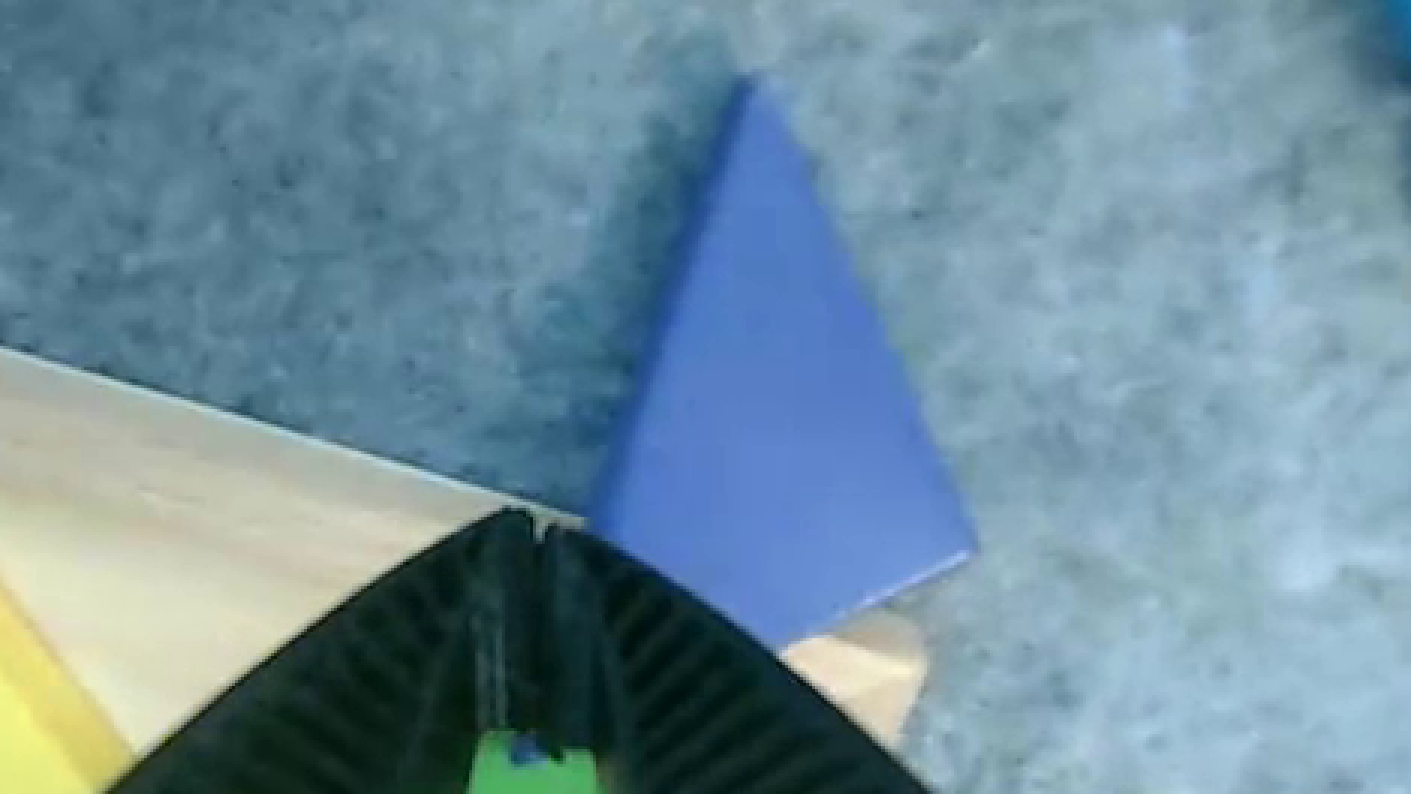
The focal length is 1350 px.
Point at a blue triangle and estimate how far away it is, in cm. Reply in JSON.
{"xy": [780, 479], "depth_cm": 12.9}
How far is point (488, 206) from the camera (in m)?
0.127
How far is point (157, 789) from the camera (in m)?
0.088
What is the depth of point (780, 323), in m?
0.125
